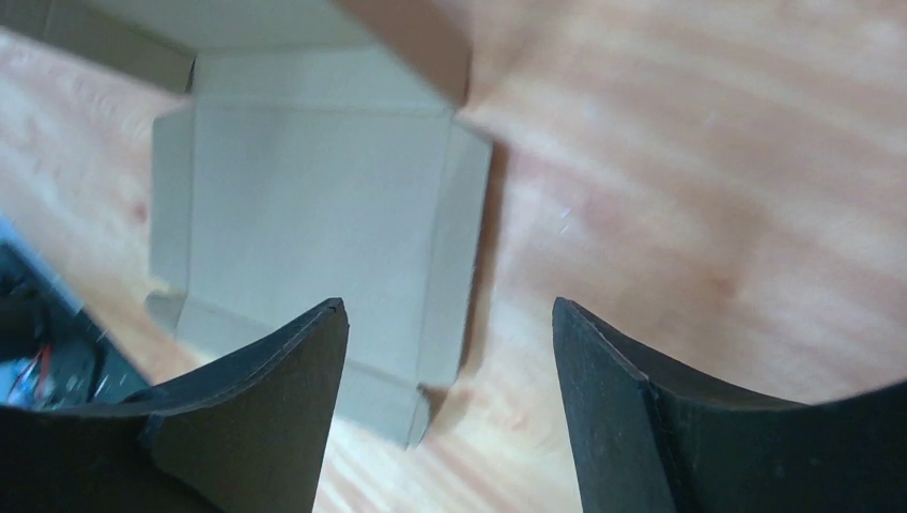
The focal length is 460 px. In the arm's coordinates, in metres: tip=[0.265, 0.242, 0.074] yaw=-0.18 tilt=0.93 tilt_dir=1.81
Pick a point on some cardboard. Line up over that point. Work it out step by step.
Cardboard: at (319, 181)
Where the gripper would land: (504, 287)
Offset right in the image ≈ -0.106 m
Offset up in the image ≈ 0.053 m
Image right, in the arm's axes = (cos(yaw), sin(yaw)) = (cos(-0.18), sin(-0.18)) = (0.984, -0.179)
Image up, in the arm's axes = (-sin(yaw), cos(yaw)) = (0.179, 0.984)
Move = offset right × image right + offset up × image up = -0.106 × (0.984, -0.179) + 0.053 × (0.179, 0.984) = (-0.095, 0.071) m
Target = tip + move = (0.265, 0.242) + (-0.095, 0.071) = (0.170, 0.313) m
Length of the move = √((-0.095)² + 0.071²) = 0.119 m
Already lined up (within 0.02 m)? 0.119 ≥ 0.02, so no
